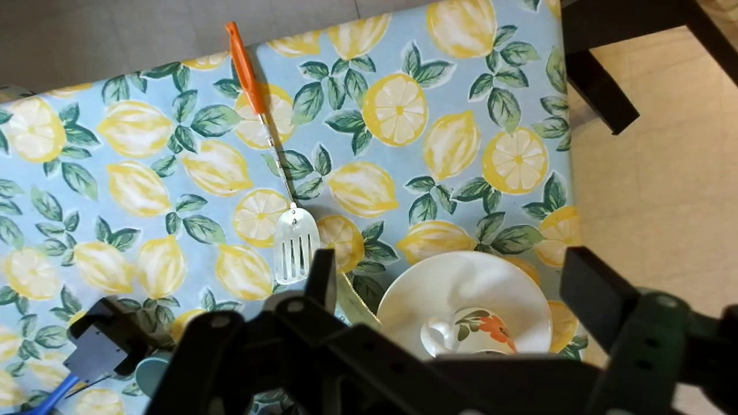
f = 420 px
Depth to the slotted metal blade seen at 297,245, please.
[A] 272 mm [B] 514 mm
B
